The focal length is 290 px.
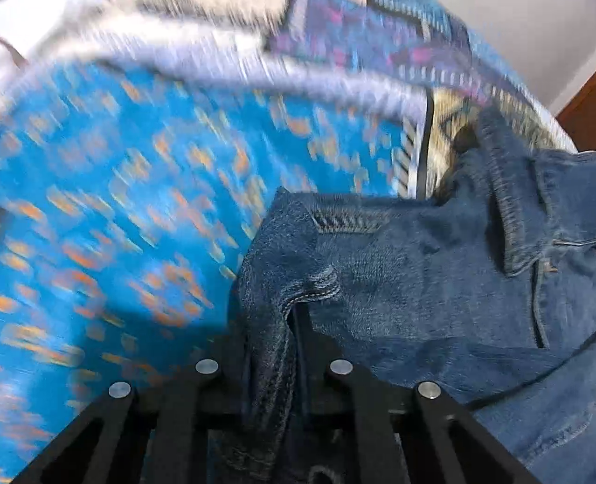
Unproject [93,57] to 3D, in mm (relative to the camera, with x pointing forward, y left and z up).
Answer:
(131, 141, 132)

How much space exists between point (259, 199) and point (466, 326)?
5.60 inches

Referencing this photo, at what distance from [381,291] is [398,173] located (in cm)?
7.9

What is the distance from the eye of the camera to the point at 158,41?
158mm

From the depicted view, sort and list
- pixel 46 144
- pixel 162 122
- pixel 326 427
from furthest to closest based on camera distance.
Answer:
pixel 162 122 → pixel 46 144 → pixel 326 427

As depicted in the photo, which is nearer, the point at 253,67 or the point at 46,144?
the point at 46,144

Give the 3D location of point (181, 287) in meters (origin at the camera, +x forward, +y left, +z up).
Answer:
(0.128, 0.055, -0.022)

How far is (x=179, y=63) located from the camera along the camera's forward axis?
15.3 cm

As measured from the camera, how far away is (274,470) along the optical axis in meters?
0.078

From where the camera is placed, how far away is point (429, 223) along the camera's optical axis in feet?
0.527

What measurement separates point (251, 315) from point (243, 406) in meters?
0.045

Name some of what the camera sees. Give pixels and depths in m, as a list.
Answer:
- patterned bedspread (111,219): 0.116 m
- denim jacket (437,294): 0.147 m

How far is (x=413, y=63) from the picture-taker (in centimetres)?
21.9

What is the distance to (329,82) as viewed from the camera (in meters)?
0.172

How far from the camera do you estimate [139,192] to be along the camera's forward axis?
5.06 inches

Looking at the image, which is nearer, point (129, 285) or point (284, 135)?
point (129, 285)

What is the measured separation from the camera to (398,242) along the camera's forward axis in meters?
0.155

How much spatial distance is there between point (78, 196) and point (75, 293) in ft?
0.163
